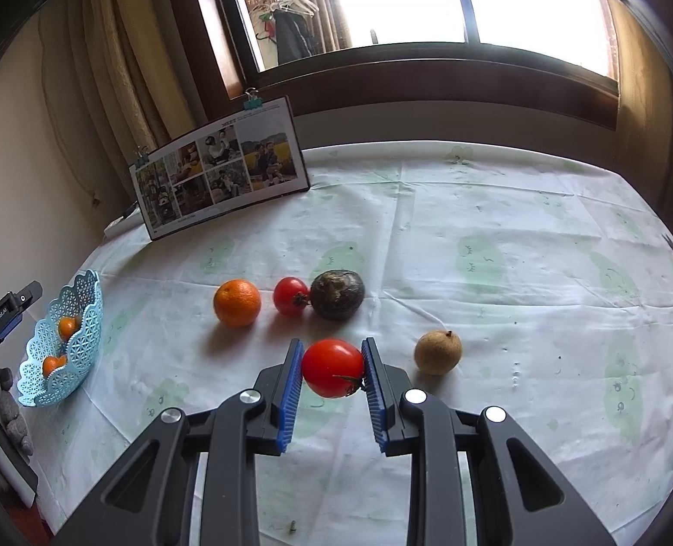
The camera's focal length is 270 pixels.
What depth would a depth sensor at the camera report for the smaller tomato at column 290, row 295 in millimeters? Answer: Close to 188 mm.
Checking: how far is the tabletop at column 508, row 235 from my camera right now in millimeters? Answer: The tabletop at column 508, row 235 sits about 211 mm away.
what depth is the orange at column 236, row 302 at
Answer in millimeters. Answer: Roughly 185 mm.
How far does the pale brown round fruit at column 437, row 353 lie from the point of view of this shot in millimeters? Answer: The depth is 132 mm.
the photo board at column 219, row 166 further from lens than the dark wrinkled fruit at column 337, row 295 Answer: Yep.
